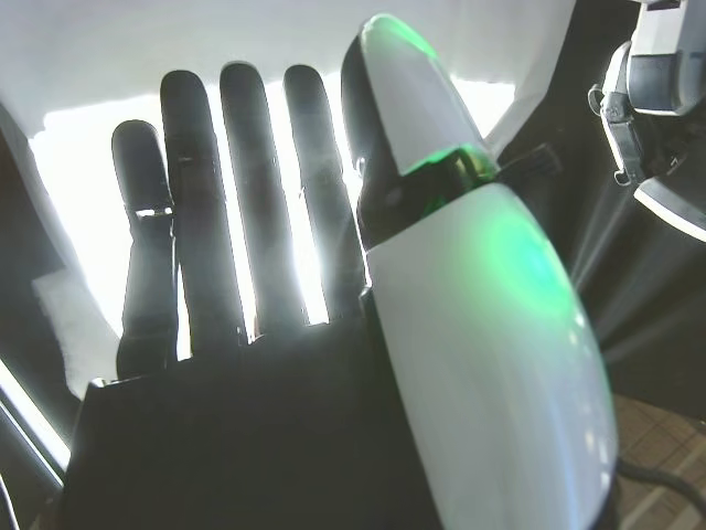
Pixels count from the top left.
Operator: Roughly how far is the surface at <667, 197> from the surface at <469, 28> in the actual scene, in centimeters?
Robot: About 25.3 cm
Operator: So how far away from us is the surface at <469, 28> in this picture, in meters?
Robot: About 0.322 m
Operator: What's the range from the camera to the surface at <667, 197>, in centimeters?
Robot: About 17.3 cm
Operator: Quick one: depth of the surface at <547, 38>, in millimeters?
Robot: About 378 mm
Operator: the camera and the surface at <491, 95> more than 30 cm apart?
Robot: Yes
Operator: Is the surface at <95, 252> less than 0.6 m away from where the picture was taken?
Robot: Yes
